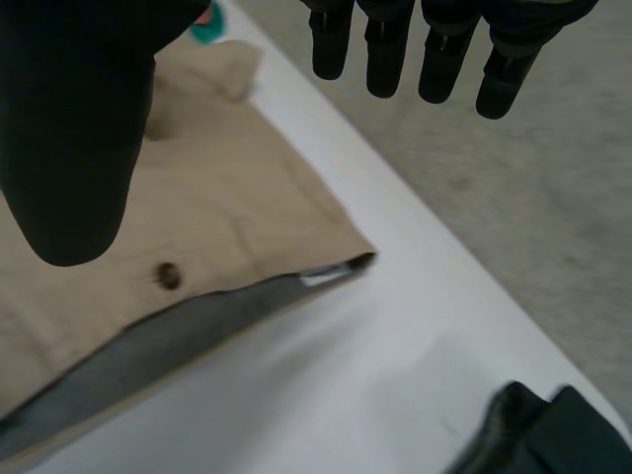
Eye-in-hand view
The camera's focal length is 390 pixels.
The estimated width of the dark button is 0.6 inches.
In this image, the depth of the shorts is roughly 13.0 inches.
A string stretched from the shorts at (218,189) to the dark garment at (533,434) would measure 12.4 inches.
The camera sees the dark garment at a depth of 11.5 inches.
